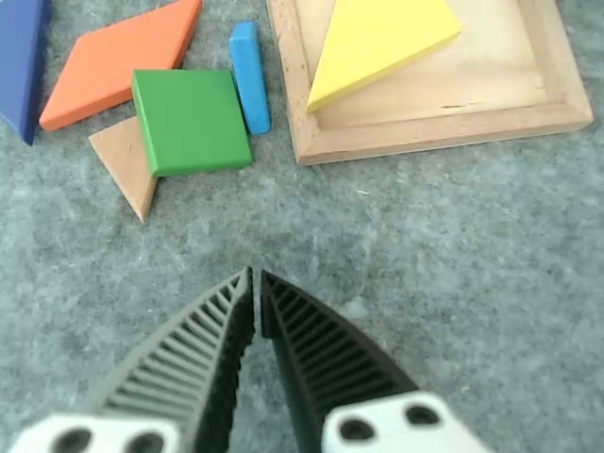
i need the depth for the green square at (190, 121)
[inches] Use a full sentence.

Looking through the camera, the green square at (190, 121) is about 6.0 inches away.

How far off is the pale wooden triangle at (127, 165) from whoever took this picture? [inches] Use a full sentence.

The pale wooden triangle at (127, 165) appears at a camera distance of 6.0 inches.

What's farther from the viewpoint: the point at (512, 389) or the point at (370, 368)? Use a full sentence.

Of the two, the point at (512, 389) and the point at (370, 368), the farther is the point at (512, 389).

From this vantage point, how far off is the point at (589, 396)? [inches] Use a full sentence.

Along the camera's viewing axis, the point at (589, 396) is 6.3 inches out.

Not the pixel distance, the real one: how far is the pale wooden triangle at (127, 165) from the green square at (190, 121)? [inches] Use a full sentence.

In the real scene, the pale wooden triangle at (127, 165) and the green square at (190, 121) are separated by 1.1 inches, point to point.

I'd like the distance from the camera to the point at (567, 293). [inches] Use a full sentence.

From the lens, the point at (567, 293) is about 6.5 inches away.

